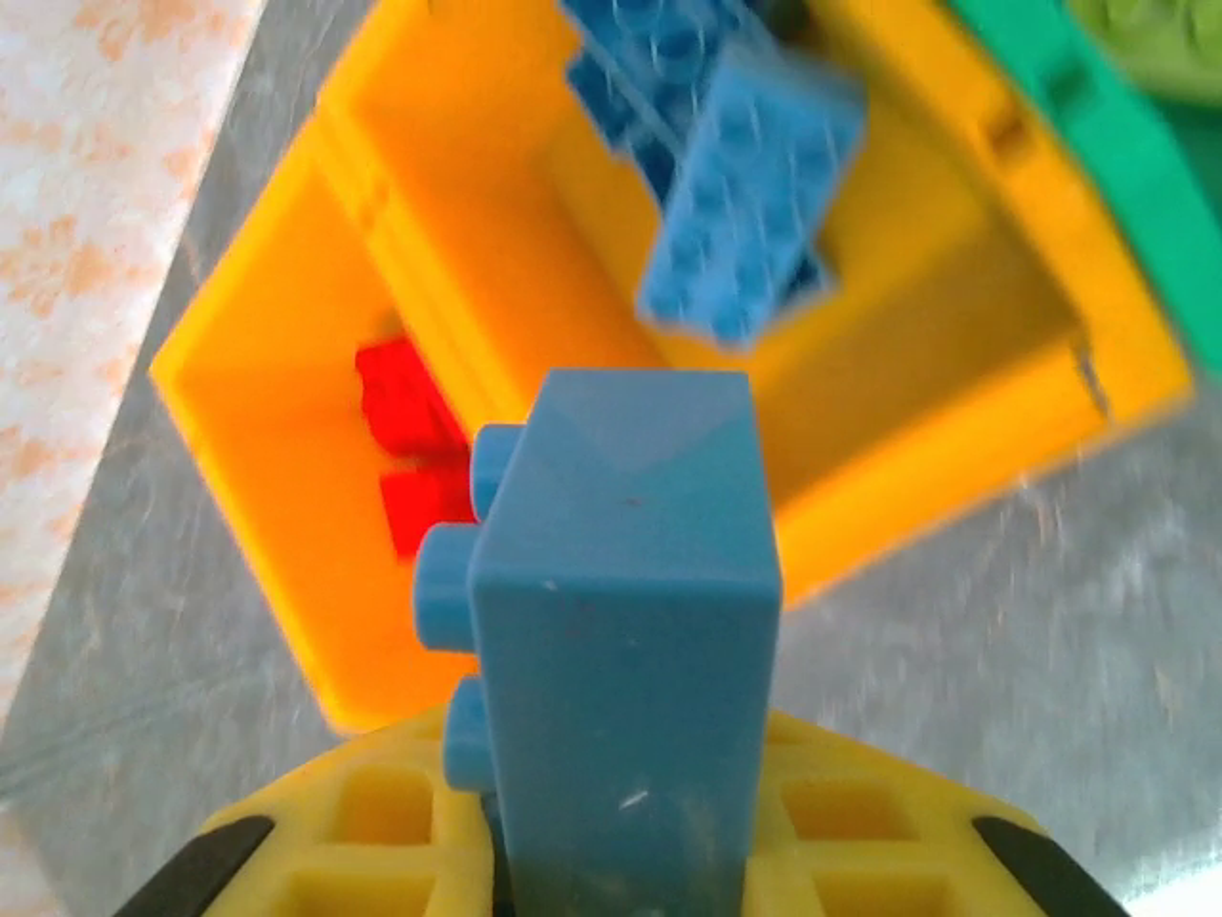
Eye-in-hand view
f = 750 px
Check whether the width of the blue brick @ (783, 119) is under 2cm. Yes or no?
=> No.
Determine the length of the blue brick @ (783, 119). I need it in centimetres. No need to be exact. Digits only.
=> 6
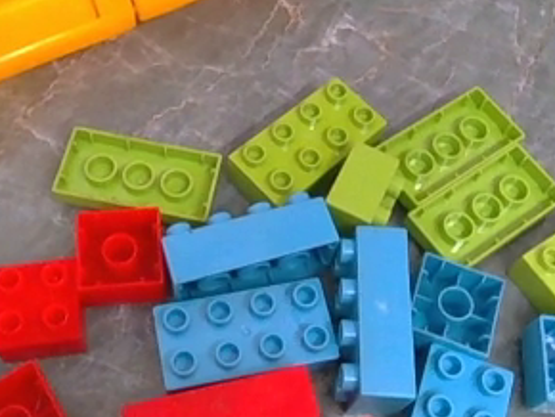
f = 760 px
Check whether the width of the small red lego @ (121, 253) is under 6cm. Yes or no?
=> Yes.
